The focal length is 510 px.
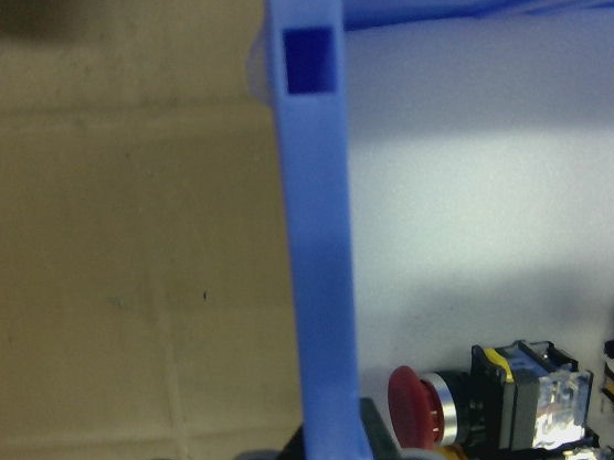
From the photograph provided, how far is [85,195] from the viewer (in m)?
0.312

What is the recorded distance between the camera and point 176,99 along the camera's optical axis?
300 millimetres

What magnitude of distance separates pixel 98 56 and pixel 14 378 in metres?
0.222

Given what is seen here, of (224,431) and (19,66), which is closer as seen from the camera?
(19,66)

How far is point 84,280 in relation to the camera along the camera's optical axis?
32.8 centimetres

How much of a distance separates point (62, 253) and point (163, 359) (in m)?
0.097

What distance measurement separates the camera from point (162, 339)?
34.5cm

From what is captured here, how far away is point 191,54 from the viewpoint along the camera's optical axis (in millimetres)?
293

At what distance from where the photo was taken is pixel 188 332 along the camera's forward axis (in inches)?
13.56

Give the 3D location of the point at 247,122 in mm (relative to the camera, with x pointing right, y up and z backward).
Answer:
(-35, 64, -306)

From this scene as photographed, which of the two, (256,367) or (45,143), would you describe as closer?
(45,143)

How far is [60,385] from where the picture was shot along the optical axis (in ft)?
1.142

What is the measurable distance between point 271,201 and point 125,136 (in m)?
0.095

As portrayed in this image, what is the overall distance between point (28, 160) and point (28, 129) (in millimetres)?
18

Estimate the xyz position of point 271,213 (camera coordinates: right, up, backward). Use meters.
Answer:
(-0.023, 0.010, -0.323)

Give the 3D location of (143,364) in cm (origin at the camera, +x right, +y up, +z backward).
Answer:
(-11.3, -9.3, -34.9)

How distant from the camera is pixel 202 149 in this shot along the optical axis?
30.9 centimetres

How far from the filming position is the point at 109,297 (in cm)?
33.2

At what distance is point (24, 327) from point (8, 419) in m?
0.076

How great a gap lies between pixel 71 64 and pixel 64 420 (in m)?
0.241

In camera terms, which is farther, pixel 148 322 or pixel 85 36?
pixel 148 322
